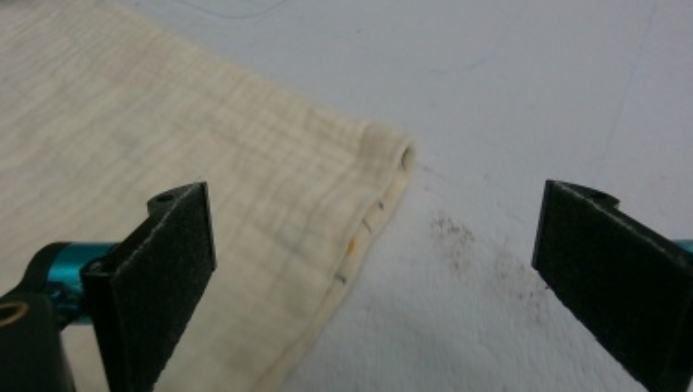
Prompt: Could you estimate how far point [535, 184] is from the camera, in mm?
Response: Around 175 millimetres.

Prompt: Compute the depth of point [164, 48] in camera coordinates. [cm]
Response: 22.5 centimetres from the camera.

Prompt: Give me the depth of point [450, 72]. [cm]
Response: Around 21.9 centimetres.

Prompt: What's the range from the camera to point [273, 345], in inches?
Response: Somewhere near 5.1 inches.

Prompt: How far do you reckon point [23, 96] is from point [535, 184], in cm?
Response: Just about 25.3 centimetres.

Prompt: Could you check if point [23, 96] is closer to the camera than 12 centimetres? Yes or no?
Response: no

